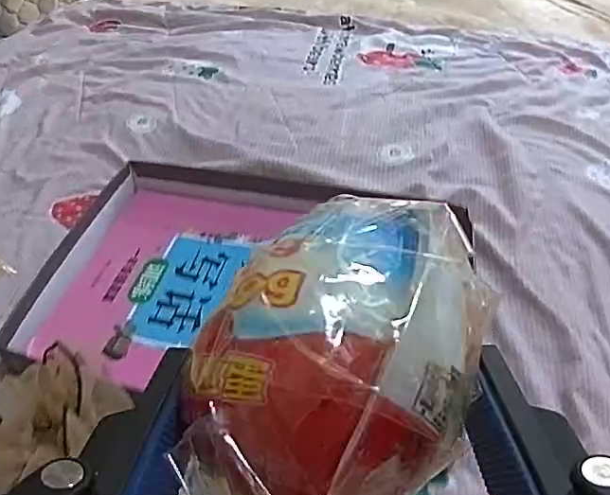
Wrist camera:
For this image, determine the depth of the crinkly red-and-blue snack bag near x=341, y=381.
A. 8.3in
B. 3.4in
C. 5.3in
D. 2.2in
B
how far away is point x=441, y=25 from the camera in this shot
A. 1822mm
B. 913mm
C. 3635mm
B
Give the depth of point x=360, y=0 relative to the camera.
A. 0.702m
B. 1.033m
B
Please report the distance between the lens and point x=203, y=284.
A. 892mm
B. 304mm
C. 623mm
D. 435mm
D
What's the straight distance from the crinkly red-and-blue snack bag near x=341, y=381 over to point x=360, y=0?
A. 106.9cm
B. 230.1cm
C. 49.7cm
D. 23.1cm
A
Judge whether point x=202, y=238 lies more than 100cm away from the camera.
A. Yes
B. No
B
